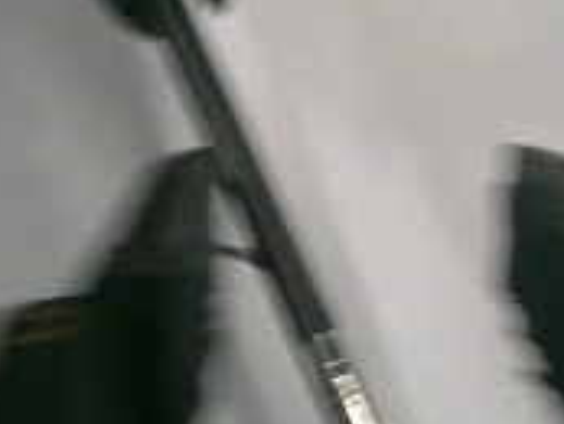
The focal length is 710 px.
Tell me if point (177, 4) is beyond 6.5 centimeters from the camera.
Yes.
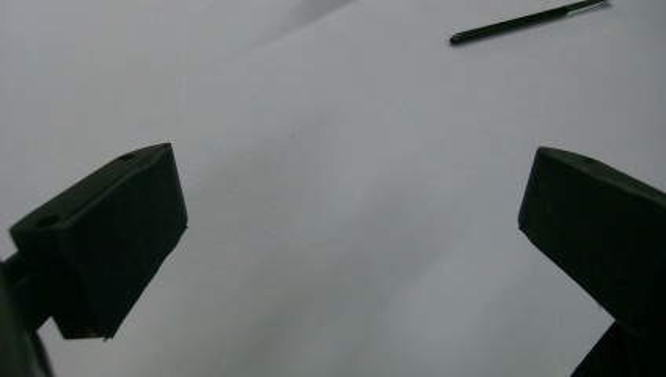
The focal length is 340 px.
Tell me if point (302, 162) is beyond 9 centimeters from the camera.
Yes.
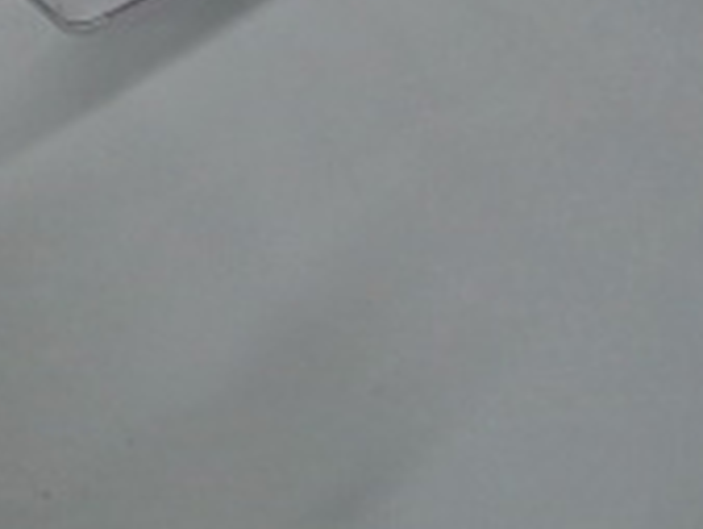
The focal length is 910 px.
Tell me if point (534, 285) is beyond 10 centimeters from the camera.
Yes.
